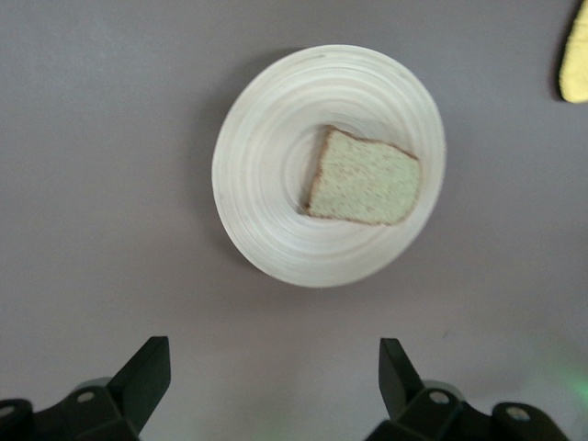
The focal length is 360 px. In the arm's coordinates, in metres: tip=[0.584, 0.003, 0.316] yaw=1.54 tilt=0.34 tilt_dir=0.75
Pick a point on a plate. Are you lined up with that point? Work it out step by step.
Plate: pixel (352, 87)
Spot straight below the gripper: (230, 203)
Offset right in the image ≈ 0.155 m
Offset up in the image ≈ 0.128 m
Image right, in the arm's axes = (cos(yaw), sin(yaw)) = (cos(1.54), sin(1.54)) = (0.031, 1.000)
Image up, in the arm's axes = (-sin(yaw), cos(yaw)) = (-1.000, 0.031)
Move = offset right · image right + offset up · image up = 0.155 · (0.031, 1.000) + 0.128 · (-1.000, 0.031) = (-0.123, 0.159) m
Goal = tip + move = (0.584, 0.003) + (-0.123, 0.159) = (0.461, 0.162) m
Length of the move = √((-0.123)² + 0.159²) = 0.201 m
Lined up (within 0.02 m)? 0.201 ≥ 0.02, so no
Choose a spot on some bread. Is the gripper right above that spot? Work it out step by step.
Bread: pixel (366, 183)
Spot straight below the gripper: (230, 203)
Offset right in the image ≈ 0.177 m
Offset up in the image ≈ 0.010 m
Image right, in the arm's axes = (cos(yaw), sin(yaw)) = (cos(1.54), sin(1.54)) = (0.031, 1.000)
Image up, in the arm's axes = (-sin(yaw), cos(yaw)) = (-1.000, 0.031)
Move = offset right · image right + offset up · image up = 0.177 · (0.031, 1.000) + 0.010 · (-1.000, 0.031) = (-0.005, 0.177) m
Goal = tip + move = (0.584, 0.003) + (-0.005, 0.177) = (0.579, 0.180) m
Length of the move = √((-0.005)² + 0.177²) = 0.177 m
Lined up (within 0.02 m)? 0.177 ≥ 0.02, so no
